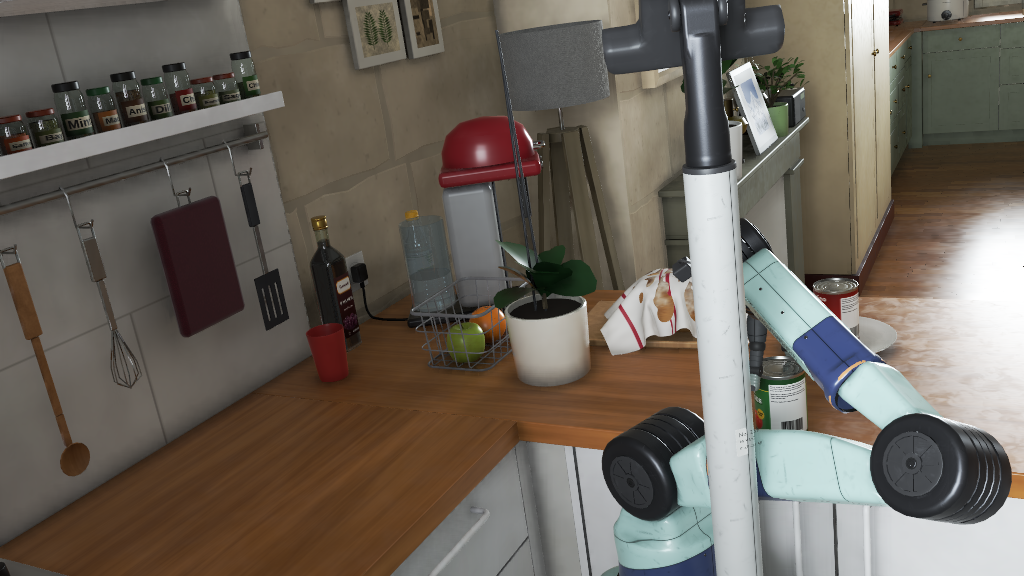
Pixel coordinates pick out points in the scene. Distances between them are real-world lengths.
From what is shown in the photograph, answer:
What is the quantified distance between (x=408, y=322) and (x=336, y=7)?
0.717m

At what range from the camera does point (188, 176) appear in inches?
66.06

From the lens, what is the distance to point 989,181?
19.684 feet

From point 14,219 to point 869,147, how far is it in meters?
4.141

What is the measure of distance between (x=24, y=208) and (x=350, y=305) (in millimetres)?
725

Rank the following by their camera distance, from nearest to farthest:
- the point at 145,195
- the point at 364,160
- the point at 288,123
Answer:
the point at 145,195
the point at 288,123
the point at 364,160

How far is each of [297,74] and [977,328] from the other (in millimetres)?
1411

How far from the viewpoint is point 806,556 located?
1451mm

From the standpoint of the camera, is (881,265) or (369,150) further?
(881,265)

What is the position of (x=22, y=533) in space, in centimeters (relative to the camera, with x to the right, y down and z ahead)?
(-74.6, 37.4, 141.2)

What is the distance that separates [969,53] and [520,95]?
5.779 m

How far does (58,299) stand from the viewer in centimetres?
145.6

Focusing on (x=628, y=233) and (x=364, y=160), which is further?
(x=628, y=233)

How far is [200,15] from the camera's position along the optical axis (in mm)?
1693

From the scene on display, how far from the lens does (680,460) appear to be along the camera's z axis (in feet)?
3.692

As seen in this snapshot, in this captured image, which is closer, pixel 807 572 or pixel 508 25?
pixel 807 572

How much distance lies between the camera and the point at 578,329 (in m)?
1.642

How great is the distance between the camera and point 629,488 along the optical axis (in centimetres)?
118.5

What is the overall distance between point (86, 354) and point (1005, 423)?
140.7 cm

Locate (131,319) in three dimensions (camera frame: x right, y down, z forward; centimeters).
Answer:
(-64.8, 5.4, 157.7)

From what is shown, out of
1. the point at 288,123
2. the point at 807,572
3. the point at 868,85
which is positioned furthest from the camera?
the point at 868,85

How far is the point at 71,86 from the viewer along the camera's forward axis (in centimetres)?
138.6

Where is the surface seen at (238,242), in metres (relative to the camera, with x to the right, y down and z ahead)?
(-0.529, -0.088, 1.790)
